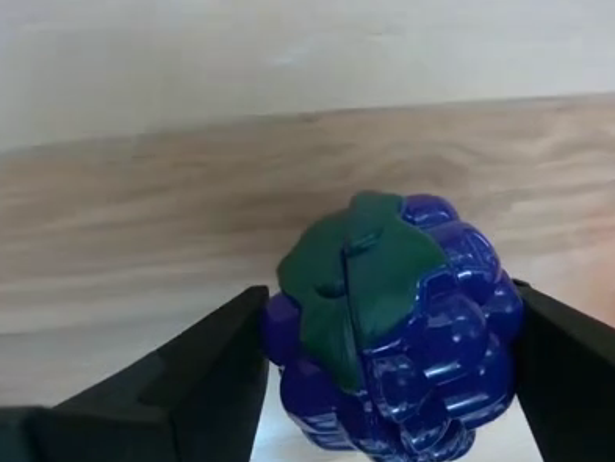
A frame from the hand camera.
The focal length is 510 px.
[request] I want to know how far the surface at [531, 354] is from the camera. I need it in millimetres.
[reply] Estimated at 88 millimetres.
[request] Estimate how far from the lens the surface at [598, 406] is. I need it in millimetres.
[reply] Roughly 69 millimetres.
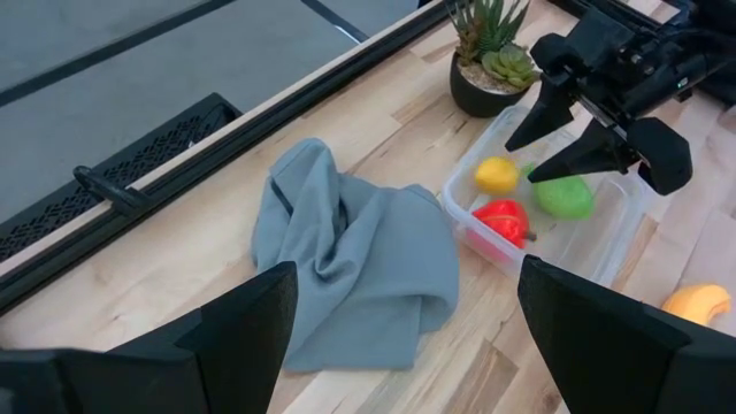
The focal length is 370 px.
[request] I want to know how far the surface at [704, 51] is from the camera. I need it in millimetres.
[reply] Estimated at 292 millimetres.
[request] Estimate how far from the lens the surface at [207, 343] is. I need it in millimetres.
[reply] Roughly 61 millimetres.
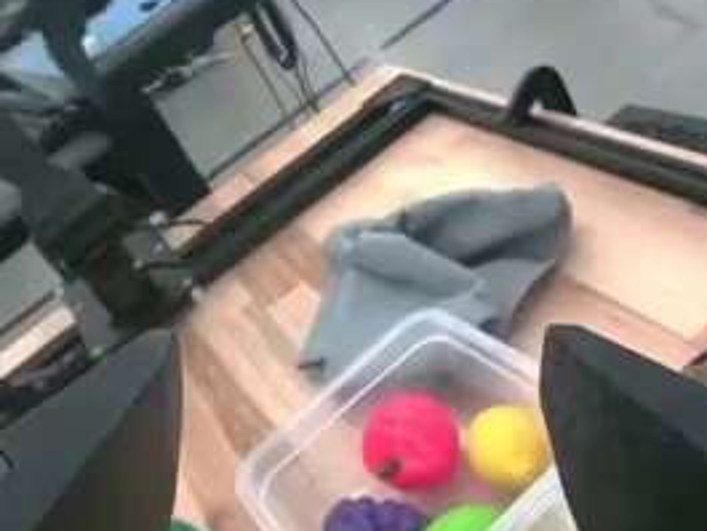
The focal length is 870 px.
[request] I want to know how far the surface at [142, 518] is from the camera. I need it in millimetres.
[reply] Estimated at 87 millimetres.
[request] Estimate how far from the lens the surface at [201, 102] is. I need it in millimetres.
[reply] Roughly 3960 millimetres.
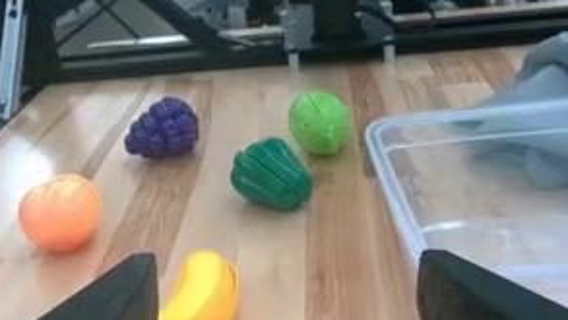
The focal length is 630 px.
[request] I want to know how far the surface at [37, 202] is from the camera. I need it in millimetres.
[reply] Estimated at 403 millimetres.
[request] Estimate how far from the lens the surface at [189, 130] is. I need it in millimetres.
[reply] Roughly 526 millimetres.
